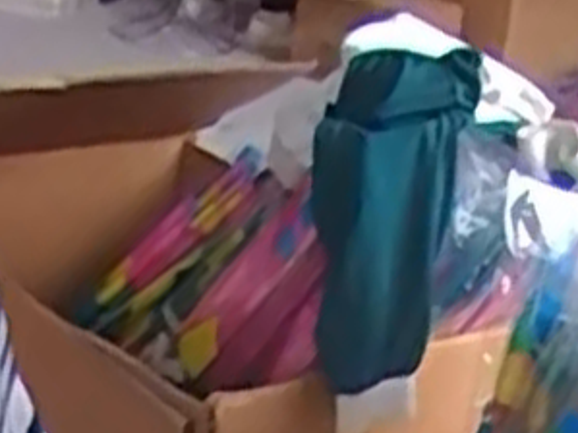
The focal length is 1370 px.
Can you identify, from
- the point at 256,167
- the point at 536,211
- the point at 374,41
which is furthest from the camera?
the point at 256,167

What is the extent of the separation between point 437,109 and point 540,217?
14.0 cm

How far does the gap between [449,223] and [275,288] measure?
0.156 metres

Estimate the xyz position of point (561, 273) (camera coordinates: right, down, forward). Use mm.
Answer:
(200, 42, 995)

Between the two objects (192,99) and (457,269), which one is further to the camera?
(192,99)

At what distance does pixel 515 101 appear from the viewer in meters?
1.191

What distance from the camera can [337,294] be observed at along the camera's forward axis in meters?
1.106

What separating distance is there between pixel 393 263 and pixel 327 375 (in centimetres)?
10.6

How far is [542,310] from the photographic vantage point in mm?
995

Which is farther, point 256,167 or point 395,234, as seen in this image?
point 256,167

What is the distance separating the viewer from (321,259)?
43.87 inches

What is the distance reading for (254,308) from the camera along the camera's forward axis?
3.816ft

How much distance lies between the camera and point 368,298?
1.104m

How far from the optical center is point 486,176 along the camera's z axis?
1.144m

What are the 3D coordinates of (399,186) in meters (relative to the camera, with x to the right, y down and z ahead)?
(0.089, -0.024, 1.106)

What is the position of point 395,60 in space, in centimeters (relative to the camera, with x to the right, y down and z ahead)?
(8.7, -12.8, 111.8)

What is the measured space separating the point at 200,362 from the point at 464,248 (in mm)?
253

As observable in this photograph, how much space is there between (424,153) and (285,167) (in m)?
0.199

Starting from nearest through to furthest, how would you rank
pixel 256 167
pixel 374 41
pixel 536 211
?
1. pixel 536 211
2. pixel 374 41
3. pixel 256 167

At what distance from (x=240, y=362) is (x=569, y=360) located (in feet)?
1.058

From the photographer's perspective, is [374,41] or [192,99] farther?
[192,99]

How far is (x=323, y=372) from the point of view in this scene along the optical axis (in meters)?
1.117

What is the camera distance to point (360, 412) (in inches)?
43.82
